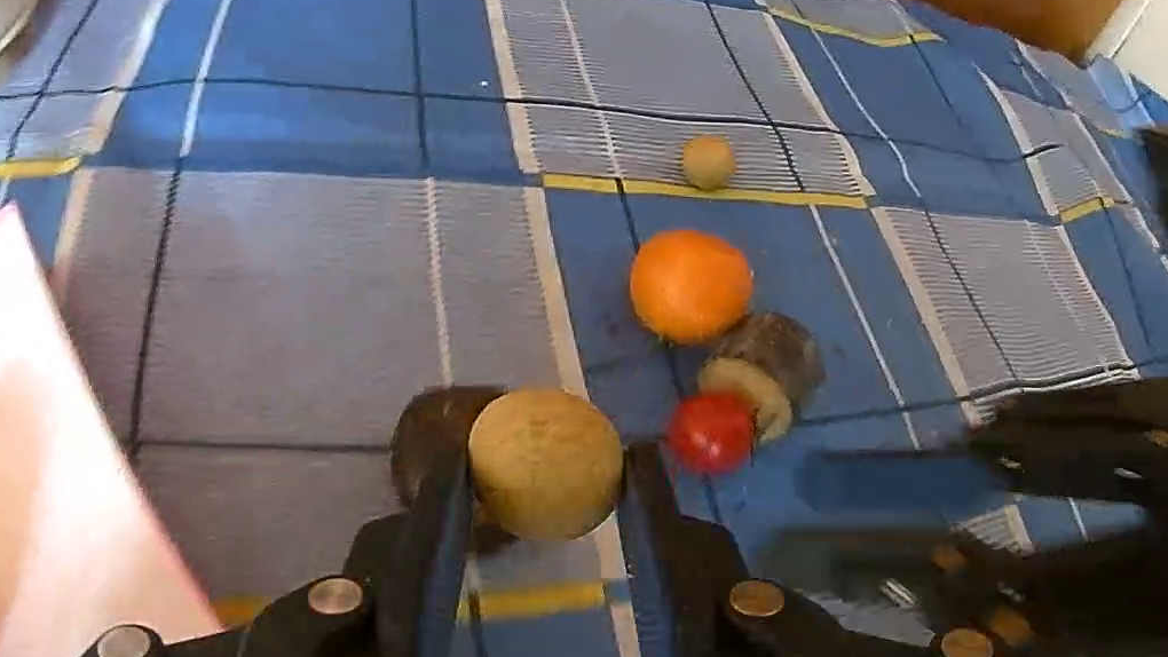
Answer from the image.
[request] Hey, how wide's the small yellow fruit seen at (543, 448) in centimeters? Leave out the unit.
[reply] 2.5
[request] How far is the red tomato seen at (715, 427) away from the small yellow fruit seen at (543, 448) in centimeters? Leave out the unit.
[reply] 10.5
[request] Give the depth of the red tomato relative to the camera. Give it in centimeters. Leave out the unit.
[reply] 20.1
